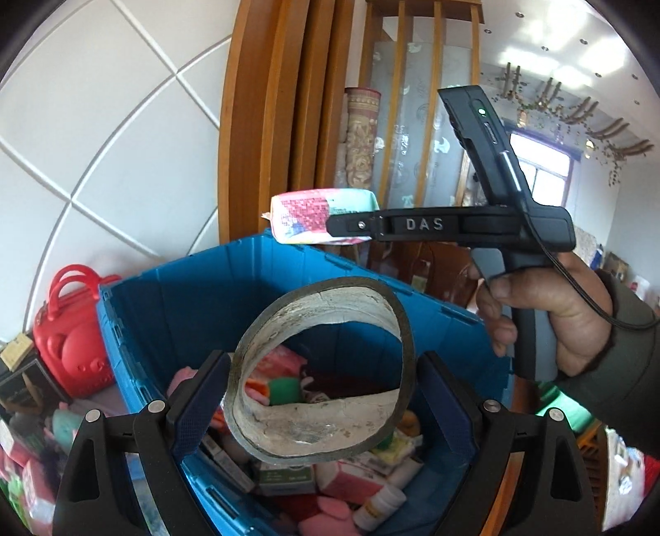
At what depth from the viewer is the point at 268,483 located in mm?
250

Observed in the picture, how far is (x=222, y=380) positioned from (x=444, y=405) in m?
0.09

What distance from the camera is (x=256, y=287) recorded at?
0.60 m

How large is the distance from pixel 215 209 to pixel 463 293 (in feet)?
3.38

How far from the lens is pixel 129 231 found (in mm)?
516

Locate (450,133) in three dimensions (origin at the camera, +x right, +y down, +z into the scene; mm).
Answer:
(625, -734, 1020)

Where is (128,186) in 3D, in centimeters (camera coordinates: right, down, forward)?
(-49.8, -23.6, 46.8)

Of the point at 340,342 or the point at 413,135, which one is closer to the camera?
the point at 340,342

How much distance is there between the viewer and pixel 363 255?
4.479ft

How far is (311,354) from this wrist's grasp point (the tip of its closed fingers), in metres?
0.46

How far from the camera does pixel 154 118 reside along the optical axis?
1.450ft

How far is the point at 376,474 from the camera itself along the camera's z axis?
0.31m

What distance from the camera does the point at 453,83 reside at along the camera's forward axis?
89.2 centimetres

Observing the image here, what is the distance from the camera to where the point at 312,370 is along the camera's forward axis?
0.44 meters

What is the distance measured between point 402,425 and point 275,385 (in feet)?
0.78

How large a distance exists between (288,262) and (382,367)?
0.29m

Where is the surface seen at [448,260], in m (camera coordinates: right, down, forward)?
(0.518, -0.079, 0.994)

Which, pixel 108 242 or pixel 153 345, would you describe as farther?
pixel 108 242

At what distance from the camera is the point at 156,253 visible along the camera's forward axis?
0.61 metres

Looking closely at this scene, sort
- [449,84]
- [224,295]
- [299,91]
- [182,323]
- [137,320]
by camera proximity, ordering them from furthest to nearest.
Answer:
1. [449,84]
2. [299,91]
3. [224,295]
4. [182,323]
5. [137,320]

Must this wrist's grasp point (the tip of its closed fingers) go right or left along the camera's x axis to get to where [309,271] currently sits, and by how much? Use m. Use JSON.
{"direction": "left", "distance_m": 0.033}

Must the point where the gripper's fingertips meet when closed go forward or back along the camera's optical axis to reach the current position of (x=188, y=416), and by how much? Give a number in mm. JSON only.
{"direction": "back", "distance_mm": 61}

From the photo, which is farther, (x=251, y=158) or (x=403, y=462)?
(x=251, y=158)

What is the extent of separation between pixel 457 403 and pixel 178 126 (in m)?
0.78

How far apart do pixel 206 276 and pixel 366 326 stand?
0.33 m

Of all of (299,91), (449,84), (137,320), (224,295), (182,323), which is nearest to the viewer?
(137,320)

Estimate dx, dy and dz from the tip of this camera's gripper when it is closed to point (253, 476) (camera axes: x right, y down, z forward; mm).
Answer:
(-110, 267, 162)
